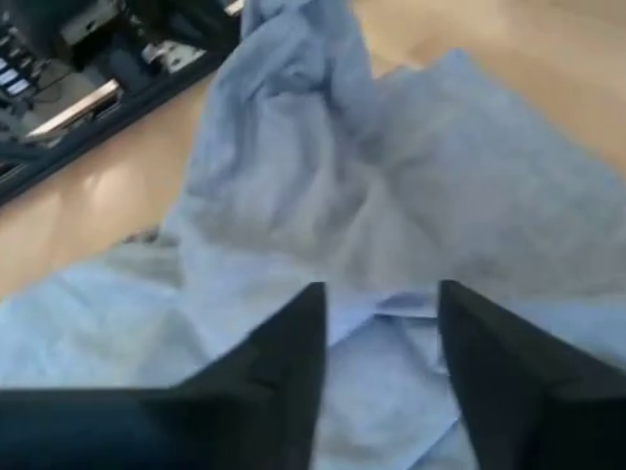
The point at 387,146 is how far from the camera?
approx. 0.261 metres
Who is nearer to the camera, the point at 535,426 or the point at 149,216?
the point at 535,426
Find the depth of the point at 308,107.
approx. 0.284 metres
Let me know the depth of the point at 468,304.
approx. 0.085 metres
